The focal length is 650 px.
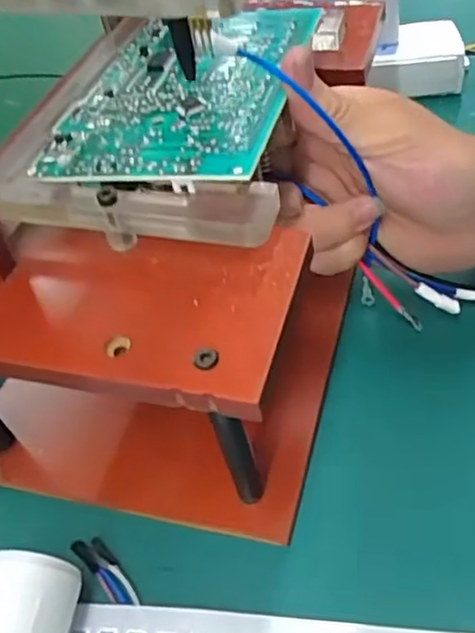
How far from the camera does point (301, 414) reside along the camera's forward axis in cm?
28.8

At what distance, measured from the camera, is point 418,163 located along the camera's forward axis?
0.801ft

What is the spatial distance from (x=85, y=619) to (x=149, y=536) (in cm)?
3.4

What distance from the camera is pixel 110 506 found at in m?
0.278

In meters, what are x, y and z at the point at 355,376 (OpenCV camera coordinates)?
(0.054, 0.027, 0.298)

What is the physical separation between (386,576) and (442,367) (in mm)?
96

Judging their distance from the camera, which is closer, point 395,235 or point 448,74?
point 395,235

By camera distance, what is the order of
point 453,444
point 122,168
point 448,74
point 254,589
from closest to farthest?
point 122,168, point 254,589, point 453,444, point 448,74

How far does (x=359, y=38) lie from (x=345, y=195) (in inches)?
3.47

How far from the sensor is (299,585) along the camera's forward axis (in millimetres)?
246

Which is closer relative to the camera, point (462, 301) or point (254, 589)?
point (254, 589)

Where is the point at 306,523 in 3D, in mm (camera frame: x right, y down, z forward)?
(27, 79, 261)

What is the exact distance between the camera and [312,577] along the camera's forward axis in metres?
0.247

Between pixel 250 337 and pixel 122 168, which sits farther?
pixel 122 168

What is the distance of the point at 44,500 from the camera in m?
0.287

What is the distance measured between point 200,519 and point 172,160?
5.50 inches

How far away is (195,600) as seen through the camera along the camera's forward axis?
0.817ft

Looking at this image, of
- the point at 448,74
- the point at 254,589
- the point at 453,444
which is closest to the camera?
the point at 254,589

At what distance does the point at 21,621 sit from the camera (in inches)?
8.90

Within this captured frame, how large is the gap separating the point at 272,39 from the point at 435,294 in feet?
0.452

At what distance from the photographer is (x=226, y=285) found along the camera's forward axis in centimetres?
21.7

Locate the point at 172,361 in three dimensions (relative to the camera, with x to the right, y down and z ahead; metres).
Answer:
(-0.019, 0.013, 0.200)

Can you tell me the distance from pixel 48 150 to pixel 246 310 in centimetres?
10.2
